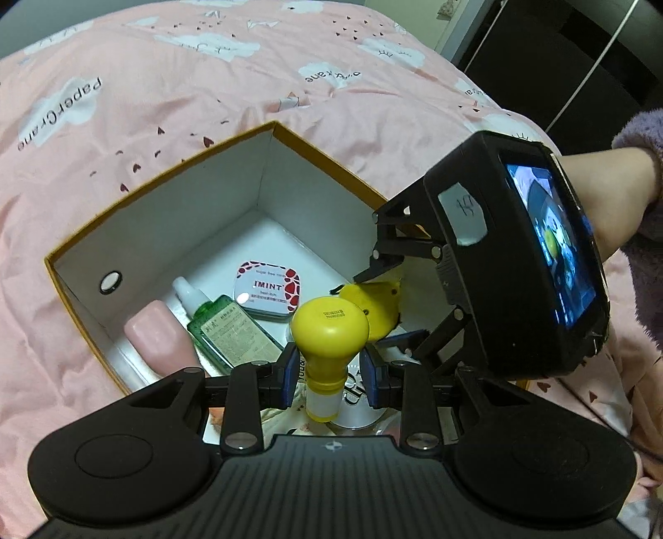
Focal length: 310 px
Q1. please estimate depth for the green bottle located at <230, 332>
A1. Its depth is about 22.4cm.

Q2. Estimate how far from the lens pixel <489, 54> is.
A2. Around 142.5cm.

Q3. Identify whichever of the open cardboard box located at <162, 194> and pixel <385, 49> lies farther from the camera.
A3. Pixel <385, 49> is the more distant one.

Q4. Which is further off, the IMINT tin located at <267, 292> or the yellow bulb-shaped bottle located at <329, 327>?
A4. the IMINT tin

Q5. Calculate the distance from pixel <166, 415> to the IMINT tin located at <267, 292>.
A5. That's roughly 20.5cm.

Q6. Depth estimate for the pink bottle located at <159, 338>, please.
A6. The pink bottle located at <159, 338> sits about 19.1cm away.

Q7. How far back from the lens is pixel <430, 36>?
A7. Maybe 159.3cm.

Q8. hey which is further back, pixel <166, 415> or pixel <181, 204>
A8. Pixel <181, 204> is further.

